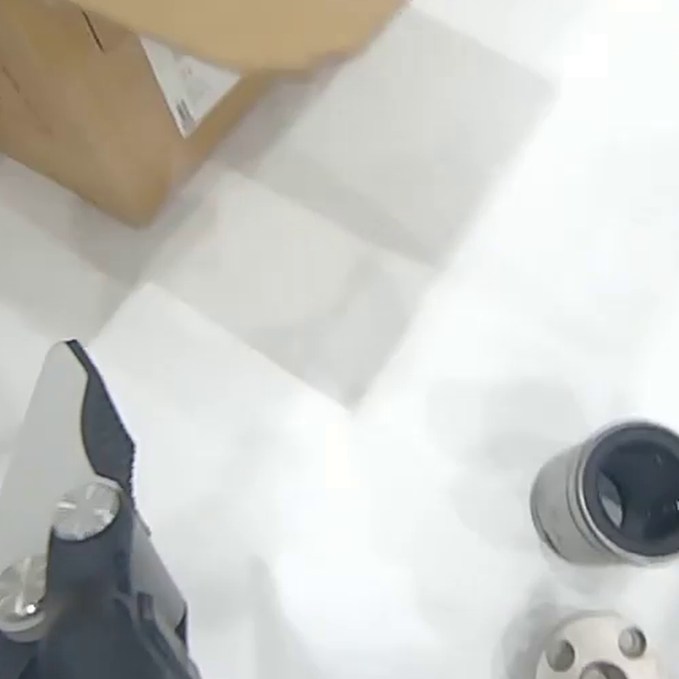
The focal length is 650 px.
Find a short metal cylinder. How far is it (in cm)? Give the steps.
Pixel: (614, 498)
Endpoints: (617, 425), (620, 562)
Span in the image = √((620 − 617)² + (562 − 425)²) = 137 px
Real span ≈ 4.9 cm
Distance = focal length × real span / span in the image = 650 × 4.9 / 137 = 23.2 cm
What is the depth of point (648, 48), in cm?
40.0
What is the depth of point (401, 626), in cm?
27.1
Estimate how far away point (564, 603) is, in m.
0.280
